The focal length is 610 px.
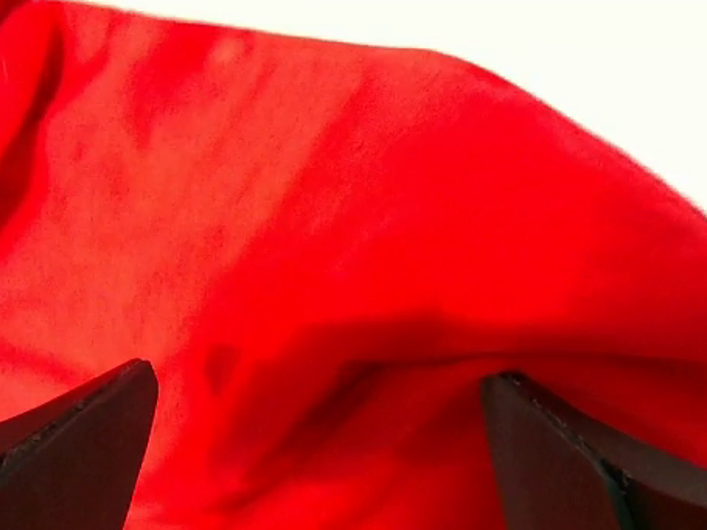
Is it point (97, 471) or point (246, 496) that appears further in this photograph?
point (246, 496)

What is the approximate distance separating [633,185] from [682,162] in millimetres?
14

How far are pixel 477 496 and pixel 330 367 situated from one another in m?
0.049

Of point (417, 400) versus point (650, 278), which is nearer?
point (650, 278)

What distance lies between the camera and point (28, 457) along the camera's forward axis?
0.087m

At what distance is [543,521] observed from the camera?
0.339 ft

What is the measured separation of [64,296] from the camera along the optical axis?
7.13 inches

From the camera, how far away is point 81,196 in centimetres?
17.5

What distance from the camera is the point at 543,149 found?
12.9 cm

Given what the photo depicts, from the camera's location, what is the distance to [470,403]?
0.145m

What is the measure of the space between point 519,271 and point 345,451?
0.065 meters

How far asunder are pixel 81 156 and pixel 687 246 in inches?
6.12

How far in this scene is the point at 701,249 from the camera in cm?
12.0

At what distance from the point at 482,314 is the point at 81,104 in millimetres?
125

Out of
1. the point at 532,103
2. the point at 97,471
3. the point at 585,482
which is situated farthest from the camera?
the point at 532,103

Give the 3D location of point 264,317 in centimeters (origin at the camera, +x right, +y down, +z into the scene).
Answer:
(-2.2, 1.3, 15.2)

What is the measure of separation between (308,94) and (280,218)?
1.18 inches

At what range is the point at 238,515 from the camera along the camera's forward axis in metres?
0.168

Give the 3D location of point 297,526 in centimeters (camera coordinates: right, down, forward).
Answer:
(-1.5, 7.1, 16.2)

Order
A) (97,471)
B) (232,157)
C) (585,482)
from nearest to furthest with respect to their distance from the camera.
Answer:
(585,482)
(97,471)
(232,157)

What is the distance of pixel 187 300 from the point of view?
0.533 feet

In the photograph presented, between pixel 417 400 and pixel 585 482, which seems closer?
pixel 585 482

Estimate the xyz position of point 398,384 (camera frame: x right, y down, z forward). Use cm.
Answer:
(1.1, 2.9, 14.8)
